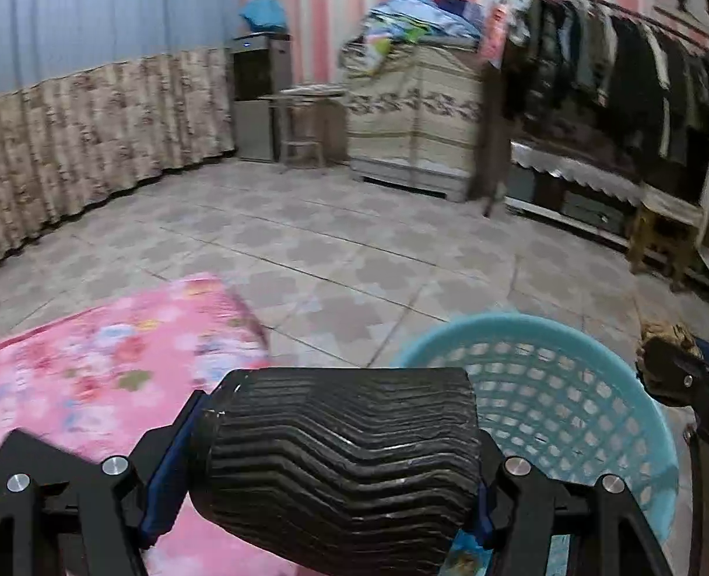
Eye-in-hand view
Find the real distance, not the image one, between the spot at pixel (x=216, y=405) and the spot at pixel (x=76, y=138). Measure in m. ~2.48 m
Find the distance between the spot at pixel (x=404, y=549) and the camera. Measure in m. Maybe 0.06 m.
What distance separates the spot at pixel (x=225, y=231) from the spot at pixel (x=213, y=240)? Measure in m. 0.10 m
